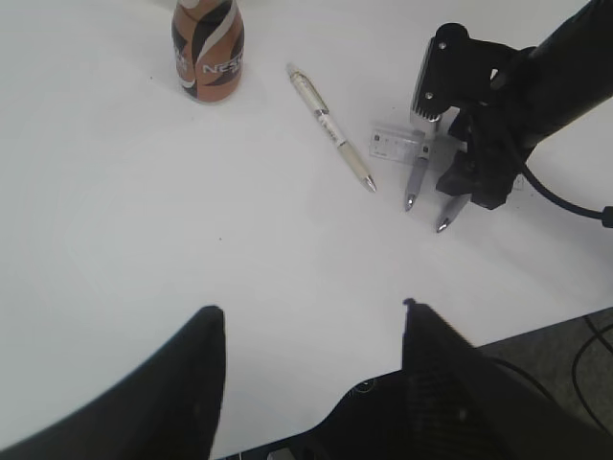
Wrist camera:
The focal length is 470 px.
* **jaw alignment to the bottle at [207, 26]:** Left: 8 centimeters; up: 8 centimeters
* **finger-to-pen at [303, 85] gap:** 37 centimeters
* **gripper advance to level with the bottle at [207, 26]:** 26 centimeters
